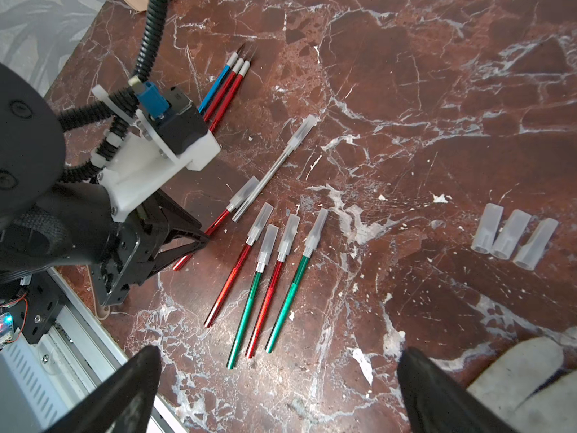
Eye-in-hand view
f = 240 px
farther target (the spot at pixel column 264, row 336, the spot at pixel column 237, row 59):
the spot at pixel column 237, row 59
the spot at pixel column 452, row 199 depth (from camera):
23 cm
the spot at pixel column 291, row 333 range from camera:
24 cm
